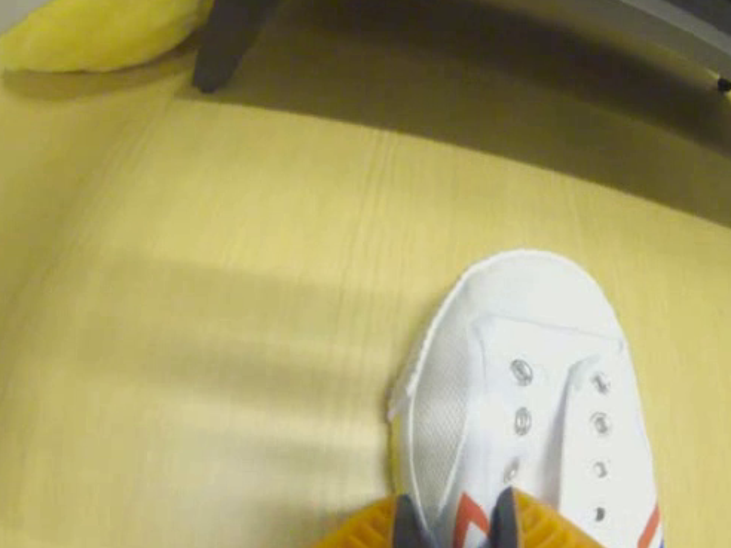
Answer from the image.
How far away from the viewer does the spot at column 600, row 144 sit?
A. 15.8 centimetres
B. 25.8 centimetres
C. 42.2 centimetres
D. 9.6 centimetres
B. 25.8 centimetres
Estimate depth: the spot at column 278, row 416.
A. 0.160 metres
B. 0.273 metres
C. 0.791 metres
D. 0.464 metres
A. 0.160 metres
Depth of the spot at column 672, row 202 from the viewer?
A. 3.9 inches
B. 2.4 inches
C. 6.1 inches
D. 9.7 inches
D. 9.7 inches
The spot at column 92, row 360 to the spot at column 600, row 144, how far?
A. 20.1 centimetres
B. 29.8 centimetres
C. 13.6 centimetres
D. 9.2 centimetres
B. 29.8 centimetres
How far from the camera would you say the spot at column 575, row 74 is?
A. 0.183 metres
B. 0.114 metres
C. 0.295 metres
C. 0.295 metres
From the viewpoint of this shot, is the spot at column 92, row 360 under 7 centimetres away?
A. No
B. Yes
A. No
